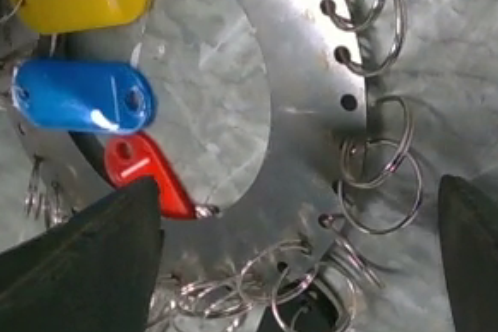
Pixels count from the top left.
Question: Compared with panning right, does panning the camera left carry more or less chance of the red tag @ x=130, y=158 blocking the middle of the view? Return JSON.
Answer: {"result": "more"}

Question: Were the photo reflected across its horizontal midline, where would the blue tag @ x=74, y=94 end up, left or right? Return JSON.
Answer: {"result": "left"}

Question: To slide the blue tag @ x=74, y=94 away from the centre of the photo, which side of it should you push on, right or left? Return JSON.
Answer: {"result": "right"}

